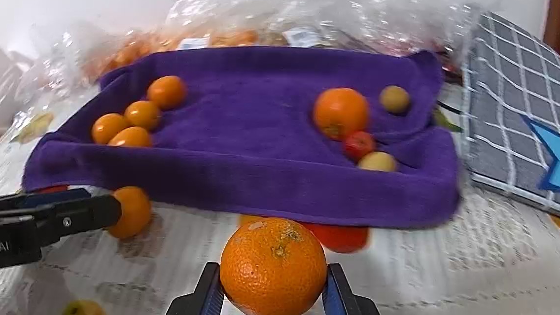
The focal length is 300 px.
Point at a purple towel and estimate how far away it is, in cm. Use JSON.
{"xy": [243, 146], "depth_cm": 24.3}
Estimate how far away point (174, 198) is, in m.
0.205
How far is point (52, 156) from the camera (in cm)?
22.0
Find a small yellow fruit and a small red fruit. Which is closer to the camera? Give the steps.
Small yellow fruit: at (380, 162), depth ≈ 17.9 cm
Small red fruit: at (359, 144), depth ≈ 20.7 cm
Depths: 17.9 < 20.7
Closer: small yellow fruit
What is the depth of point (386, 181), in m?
0.160
